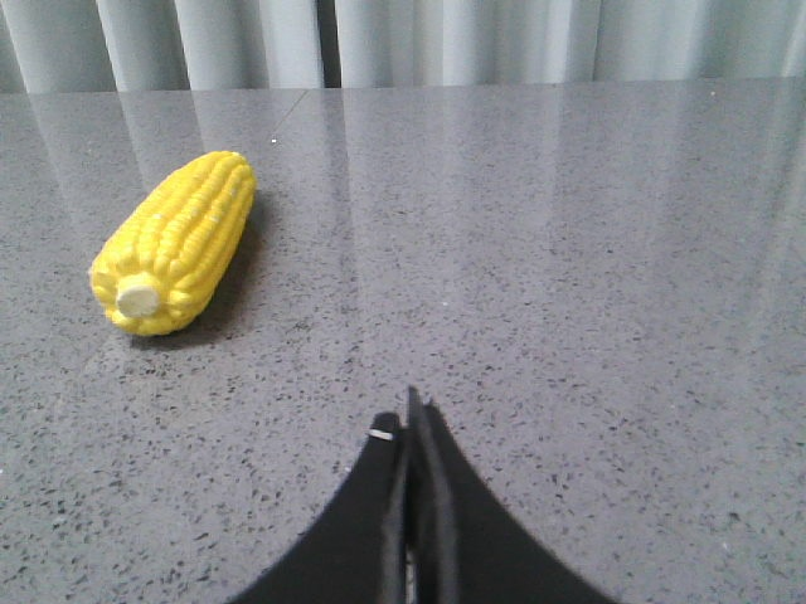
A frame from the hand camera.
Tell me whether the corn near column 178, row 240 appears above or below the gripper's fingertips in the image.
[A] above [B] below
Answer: A
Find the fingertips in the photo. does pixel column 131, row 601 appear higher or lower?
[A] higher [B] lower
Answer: B
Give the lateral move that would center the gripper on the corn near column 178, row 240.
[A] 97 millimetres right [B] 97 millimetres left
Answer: B
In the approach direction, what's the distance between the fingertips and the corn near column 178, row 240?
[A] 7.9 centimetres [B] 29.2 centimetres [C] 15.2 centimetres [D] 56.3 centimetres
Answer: C
